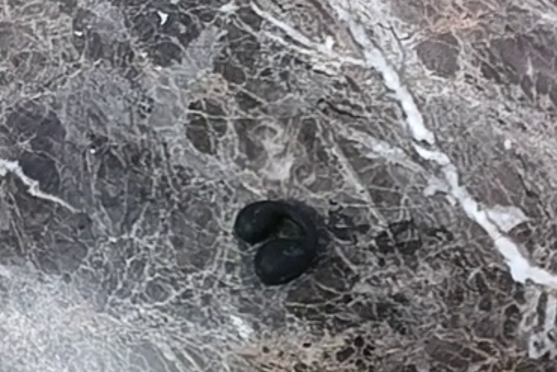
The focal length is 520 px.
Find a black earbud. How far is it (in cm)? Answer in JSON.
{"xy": [274, 220], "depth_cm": 15.8}
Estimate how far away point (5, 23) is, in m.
0.204
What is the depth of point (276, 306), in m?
0.153
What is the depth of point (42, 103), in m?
0.188
